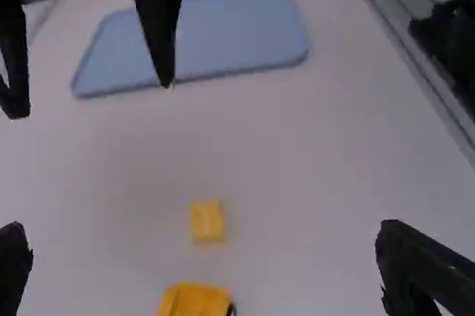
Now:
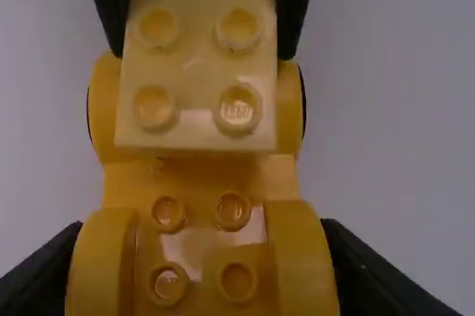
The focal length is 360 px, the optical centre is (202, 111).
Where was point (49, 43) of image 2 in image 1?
[163, 259]
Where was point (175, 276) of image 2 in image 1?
out of view
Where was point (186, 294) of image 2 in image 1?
out of view
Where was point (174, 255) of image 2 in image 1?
out of view
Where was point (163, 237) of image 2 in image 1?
out of view
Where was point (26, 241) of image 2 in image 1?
out of view
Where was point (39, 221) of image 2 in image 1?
out of view
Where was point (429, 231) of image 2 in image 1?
out of view
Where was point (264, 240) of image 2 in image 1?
out of view
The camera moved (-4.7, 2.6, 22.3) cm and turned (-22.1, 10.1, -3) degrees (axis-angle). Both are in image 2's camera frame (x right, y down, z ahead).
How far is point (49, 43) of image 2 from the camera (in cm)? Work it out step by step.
Same point in image 1: (163, 259)
Lens distortion: small
Corrected for the turn = (163, 259) rotated by (22.1, -10.1, 3) degrees = (98, 111)
Disparity in y = 111 - 43 = 68 px
Pixels from centre = 111 - 111 = 0 px
Depth = (focal length × move down - pixels from centre × move ahead) / disparity = (360 × 2.6 - 0 × 22.3) / 68 = (936 - 0) / 68 = 936 / 68 = 13.8 cm
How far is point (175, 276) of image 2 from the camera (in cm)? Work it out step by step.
Same point in image 1: out of view, so can't triangulate
Depth ≈ 7.9 cm
